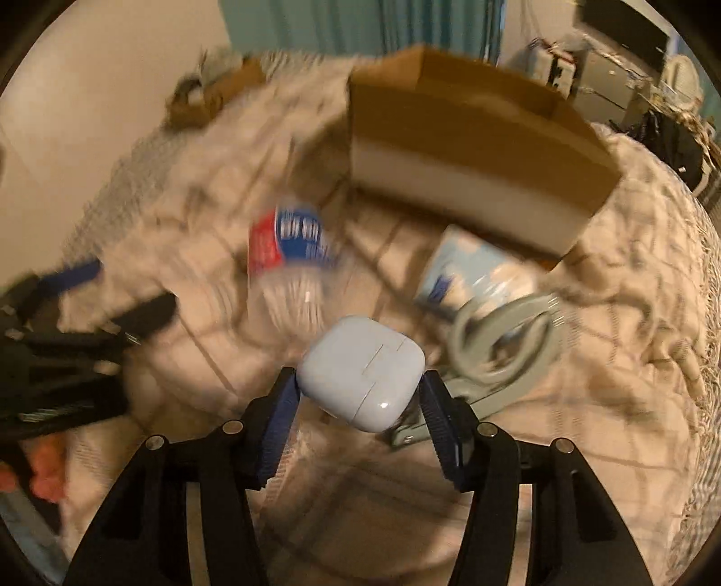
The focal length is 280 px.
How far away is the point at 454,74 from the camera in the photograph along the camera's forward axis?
25.4 cm

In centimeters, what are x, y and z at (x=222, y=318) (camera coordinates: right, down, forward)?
(-9.8, 1.1, 18.2)

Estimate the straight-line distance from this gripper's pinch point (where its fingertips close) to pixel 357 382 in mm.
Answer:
30

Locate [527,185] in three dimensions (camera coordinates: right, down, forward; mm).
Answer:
(118, -82, 157)

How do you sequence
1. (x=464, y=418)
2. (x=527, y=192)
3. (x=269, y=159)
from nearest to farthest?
1. (x=464, y=418)
2. (x=527, y=192)
3. (x=269, y=159)

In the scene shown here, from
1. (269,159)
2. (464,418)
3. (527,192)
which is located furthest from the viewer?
(269,159)

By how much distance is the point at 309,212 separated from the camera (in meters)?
0.187

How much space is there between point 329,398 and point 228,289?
0.140 meters

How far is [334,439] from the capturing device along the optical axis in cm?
14.2

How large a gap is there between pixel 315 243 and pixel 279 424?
0.129 m

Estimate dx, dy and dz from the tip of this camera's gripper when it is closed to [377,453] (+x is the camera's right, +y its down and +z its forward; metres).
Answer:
(0.009, 0.046, 0.006)

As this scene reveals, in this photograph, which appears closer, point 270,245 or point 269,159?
point 270,245

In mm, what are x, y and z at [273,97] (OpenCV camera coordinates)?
(-128, -305, 316)

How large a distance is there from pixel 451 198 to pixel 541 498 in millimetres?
202

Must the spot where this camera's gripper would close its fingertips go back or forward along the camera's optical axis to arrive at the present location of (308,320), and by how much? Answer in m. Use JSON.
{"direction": "forward", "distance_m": 0.042}

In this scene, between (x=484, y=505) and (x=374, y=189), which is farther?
(x=374, y=189)

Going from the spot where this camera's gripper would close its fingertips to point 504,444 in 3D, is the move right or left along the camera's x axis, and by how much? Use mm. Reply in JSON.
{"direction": "right", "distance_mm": 38}

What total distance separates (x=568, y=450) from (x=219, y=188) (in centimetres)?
32.6

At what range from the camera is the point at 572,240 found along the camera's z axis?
176 mm

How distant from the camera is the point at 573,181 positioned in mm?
134

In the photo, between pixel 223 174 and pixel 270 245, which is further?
pixel 223 174

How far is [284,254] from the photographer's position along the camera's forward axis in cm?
17.1

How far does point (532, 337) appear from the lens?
14.1 cm

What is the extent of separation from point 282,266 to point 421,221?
0.384 ft

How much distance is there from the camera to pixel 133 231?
0.218 metres

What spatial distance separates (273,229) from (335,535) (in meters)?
0.191

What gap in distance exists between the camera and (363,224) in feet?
0.709
